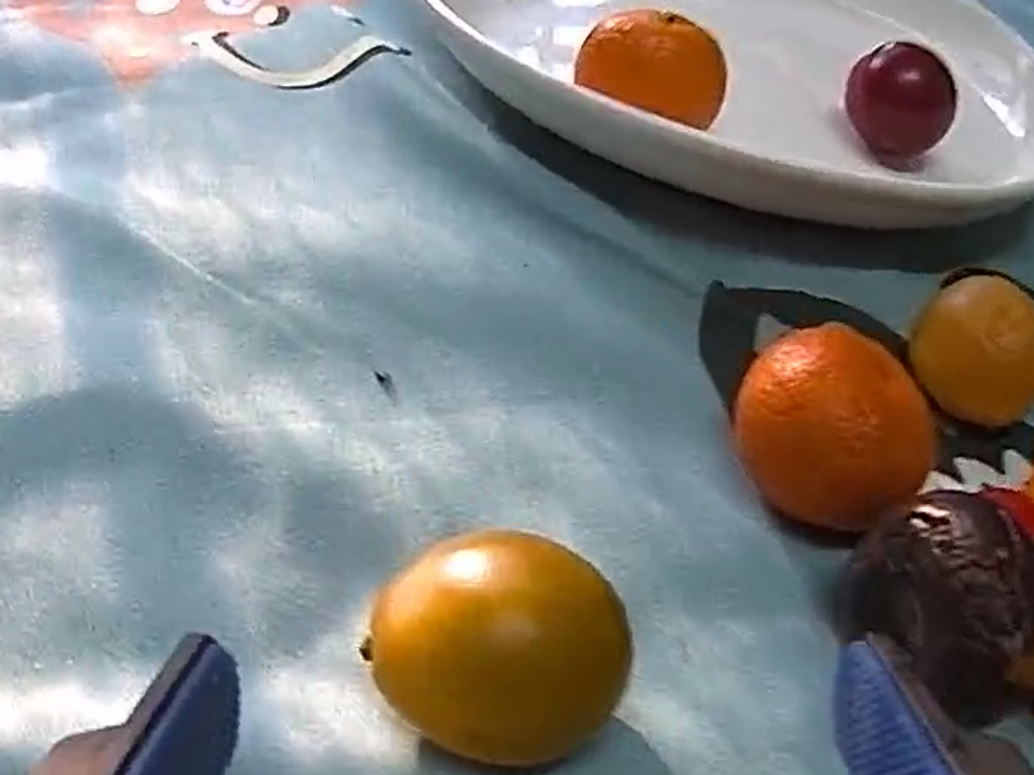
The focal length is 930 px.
**Question:** Is the light blue cloth at (5, 376)'s pixel x-coordinate less than half the image width?
**Answer:** yes

**Question:** If you cut out the dark red fruit at (901, 103) and the yellow-orange fruit at (500, 648) and pasted them in a row reversing their left-to-right order, which would be leftmost, the dark red fruit at (901, 103) or the yellow-orange fruit at (500, 648)?
**Answer:** the dark red fruit

**Question:** Along the camera's left-right direction, which way would the yellow-orange fruit at (500, 648) have to move to get farther from the dark red fruit at (901, 103): right or left?
**Answer:** left

**Question:** Would nudging the camera rightward bring the light blue cloth at (5, 376) closer to the middle of the view?
**Answer:** no

